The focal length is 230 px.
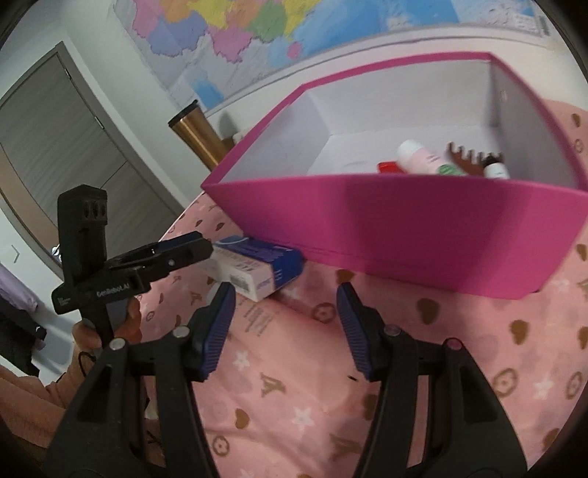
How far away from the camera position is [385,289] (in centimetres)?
16.0

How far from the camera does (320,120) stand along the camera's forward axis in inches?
13.39

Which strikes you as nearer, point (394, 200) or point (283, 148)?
point (394, 200)

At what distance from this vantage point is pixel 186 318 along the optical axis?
25.1cm

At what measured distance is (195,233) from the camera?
0.246 m

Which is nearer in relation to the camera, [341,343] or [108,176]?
[341,343]

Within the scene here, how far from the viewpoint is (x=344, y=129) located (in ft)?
1.117

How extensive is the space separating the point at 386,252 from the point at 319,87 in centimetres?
28.0

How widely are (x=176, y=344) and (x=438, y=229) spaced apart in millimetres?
124

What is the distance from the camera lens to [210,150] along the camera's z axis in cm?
47.2

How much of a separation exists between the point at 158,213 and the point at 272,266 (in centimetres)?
138.8

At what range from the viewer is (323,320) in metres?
0.171

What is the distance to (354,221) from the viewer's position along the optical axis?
0.127 metres

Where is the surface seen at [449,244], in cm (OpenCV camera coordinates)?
(8.6, 0.7, 9.5)

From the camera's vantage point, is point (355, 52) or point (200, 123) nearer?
point (355, 52)

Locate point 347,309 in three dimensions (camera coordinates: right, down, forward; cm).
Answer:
(2.8, 3.5, 9.6)

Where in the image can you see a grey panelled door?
(63, 154)

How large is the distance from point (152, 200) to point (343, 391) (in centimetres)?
147.6
